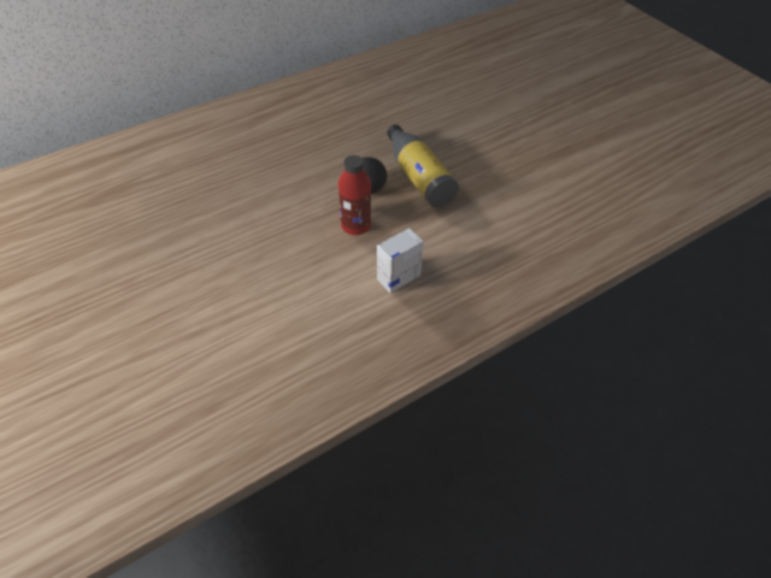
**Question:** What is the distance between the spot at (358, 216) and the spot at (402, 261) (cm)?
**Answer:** 13

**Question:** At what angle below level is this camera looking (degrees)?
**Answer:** 52

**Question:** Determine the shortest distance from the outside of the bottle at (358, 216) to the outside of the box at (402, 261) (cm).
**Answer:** 10

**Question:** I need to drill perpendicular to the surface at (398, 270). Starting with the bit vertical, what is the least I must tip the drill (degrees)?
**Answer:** 90

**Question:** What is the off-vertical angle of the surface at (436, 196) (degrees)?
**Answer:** 1

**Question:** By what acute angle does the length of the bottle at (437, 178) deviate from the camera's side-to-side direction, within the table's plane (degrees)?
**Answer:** 64

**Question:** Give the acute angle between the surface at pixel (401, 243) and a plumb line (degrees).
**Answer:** 89

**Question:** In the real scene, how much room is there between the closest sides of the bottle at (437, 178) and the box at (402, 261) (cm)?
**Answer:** 12

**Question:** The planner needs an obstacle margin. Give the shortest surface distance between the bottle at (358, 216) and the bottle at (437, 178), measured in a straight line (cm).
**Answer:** 10

